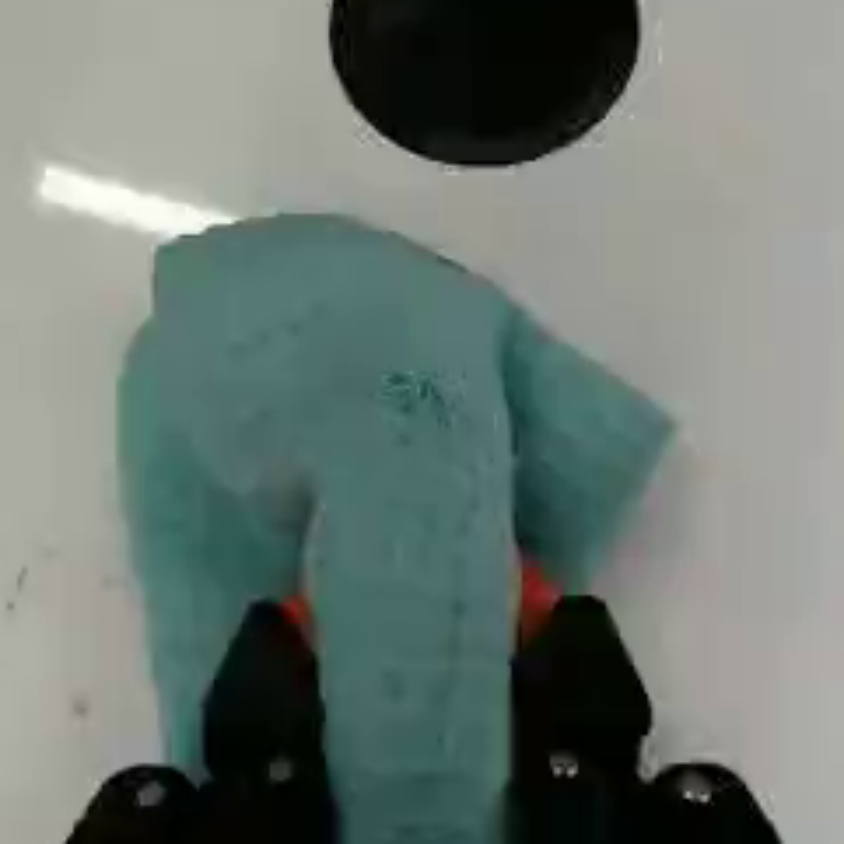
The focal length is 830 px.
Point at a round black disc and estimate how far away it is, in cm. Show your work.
Pixel: (485, 29)
Edges: (330, 31), (639, 31)
Span in pixels = 639 - 330 = 309 px
True span ~ 8.9 cm
Depth = focal length * true span / span in pixels = 830 * 8.9 / 309 = 23.9 cm
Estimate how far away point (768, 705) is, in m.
0.20
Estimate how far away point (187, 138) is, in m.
0.24
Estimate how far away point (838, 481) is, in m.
0.21
